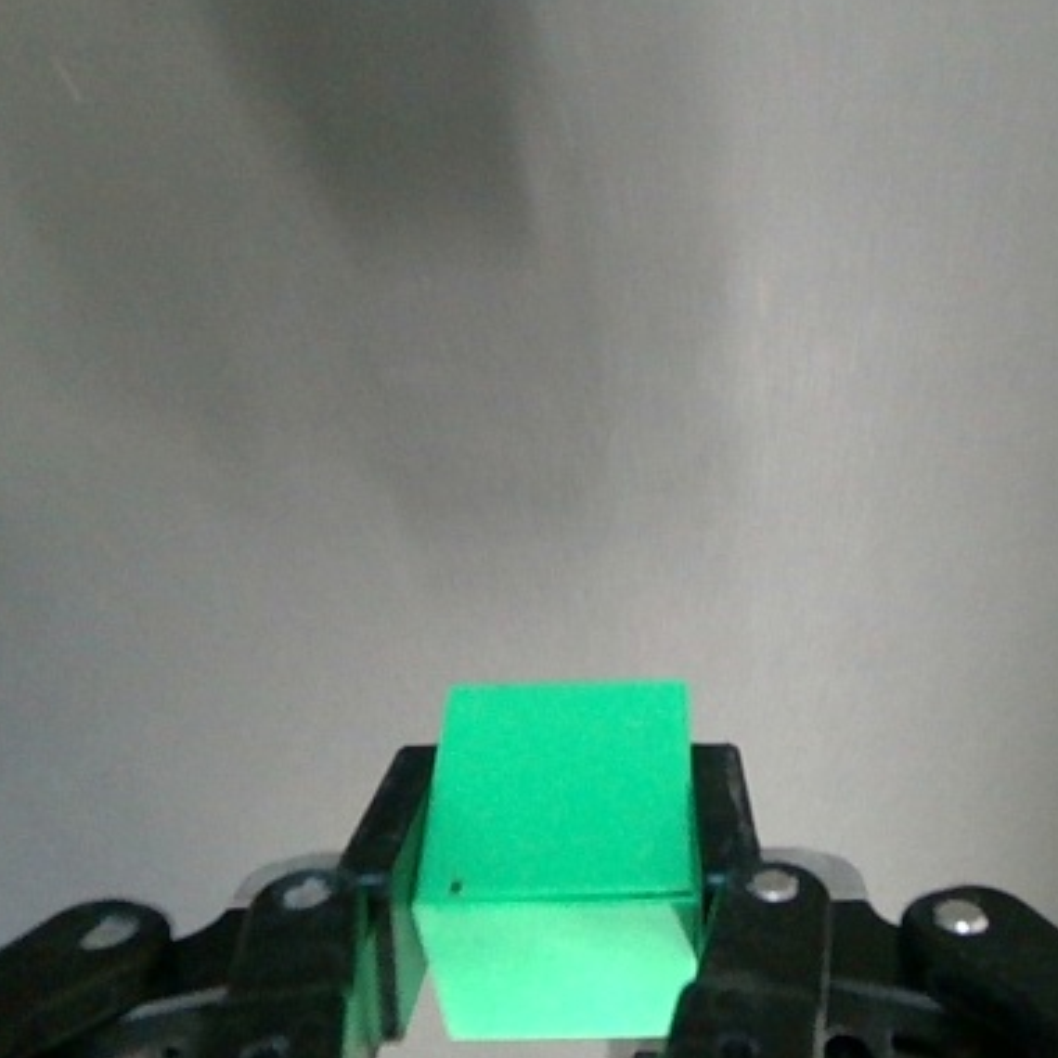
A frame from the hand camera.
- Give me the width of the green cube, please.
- That'd be about 3.4 cm.
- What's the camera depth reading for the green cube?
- 13.1 cm, roughly.
